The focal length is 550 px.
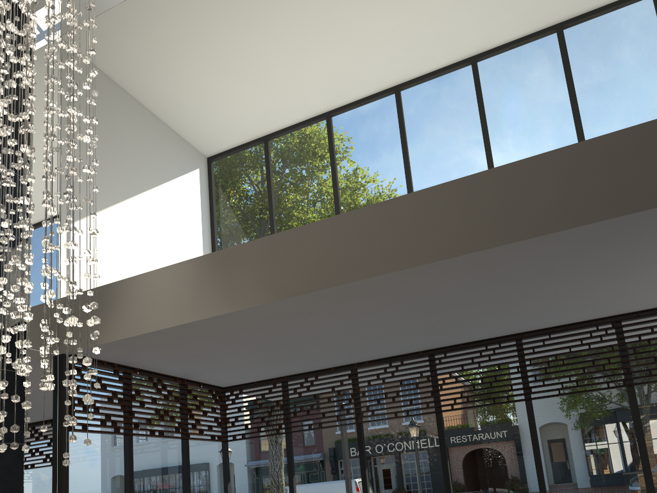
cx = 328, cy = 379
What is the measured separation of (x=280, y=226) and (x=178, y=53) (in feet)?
6.74

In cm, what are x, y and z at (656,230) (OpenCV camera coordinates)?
(192, -87, 324)

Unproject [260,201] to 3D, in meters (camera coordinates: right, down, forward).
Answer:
(-0.86, -2.23, 6.92)

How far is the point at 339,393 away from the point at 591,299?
267 centimetres

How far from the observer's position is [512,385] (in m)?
5.30

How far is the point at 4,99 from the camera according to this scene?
2.71m

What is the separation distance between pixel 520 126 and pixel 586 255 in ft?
9.33

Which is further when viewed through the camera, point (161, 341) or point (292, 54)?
point (292, 54)

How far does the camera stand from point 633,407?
489cm

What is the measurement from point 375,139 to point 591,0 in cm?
244

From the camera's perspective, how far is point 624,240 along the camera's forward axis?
11.0ft

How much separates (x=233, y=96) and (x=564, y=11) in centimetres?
354

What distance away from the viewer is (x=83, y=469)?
472cm

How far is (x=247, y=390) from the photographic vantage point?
660 centimetres

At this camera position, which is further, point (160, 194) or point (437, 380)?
point (160, 194)

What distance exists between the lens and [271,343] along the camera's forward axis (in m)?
4.90

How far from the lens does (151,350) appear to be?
481 centimetres

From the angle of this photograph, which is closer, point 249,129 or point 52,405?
point 52,405

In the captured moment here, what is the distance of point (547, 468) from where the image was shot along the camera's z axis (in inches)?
202

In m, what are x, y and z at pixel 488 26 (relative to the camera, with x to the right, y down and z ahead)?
(1.63, -3.58, 5.62)

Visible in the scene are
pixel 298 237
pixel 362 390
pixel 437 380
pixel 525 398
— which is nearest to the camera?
pixel 298 237

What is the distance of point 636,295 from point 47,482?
4.95 metres

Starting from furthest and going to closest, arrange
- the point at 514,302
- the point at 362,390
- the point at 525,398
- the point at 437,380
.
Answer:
the point at 362,390
the point at 437,380
the point at 525,398
the point at 514,302
